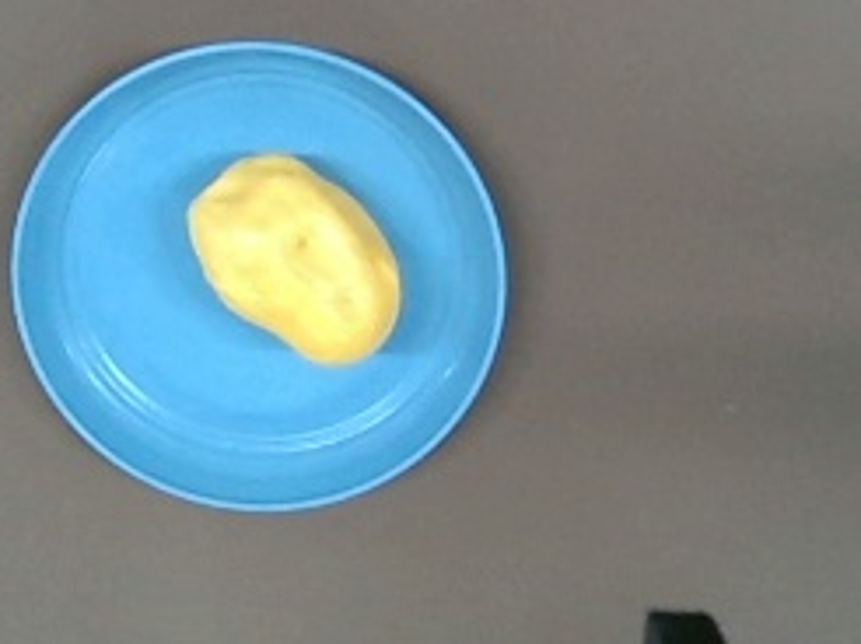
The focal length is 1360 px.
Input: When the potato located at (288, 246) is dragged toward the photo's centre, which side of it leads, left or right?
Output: Right
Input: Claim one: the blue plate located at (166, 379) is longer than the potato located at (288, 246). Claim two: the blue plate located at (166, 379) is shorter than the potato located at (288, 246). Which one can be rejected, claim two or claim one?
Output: Claim two
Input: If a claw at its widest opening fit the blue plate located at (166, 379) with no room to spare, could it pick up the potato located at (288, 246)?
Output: Yes
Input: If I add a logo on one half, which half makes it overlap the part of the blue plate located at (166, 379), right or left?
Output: Left
